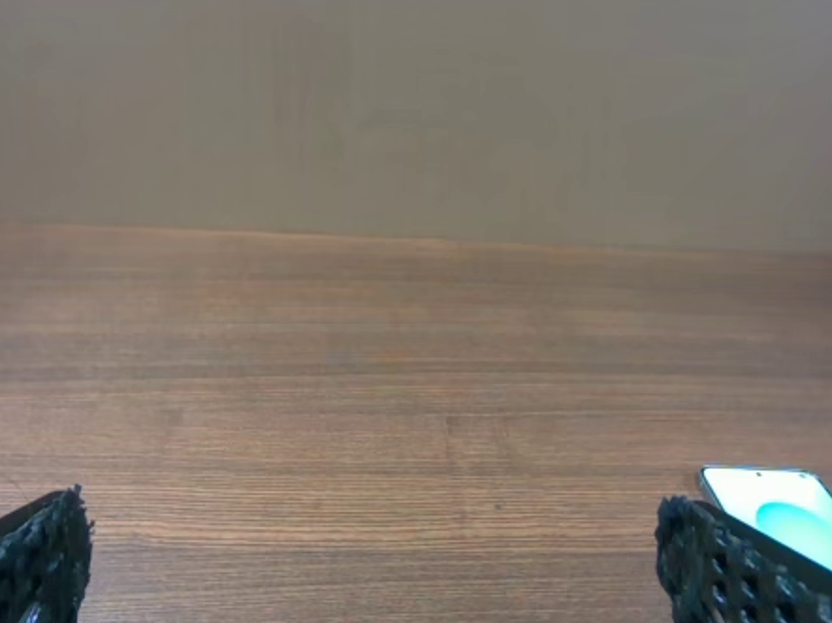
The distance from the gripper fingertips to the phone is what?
approx. 33.2 centimeters
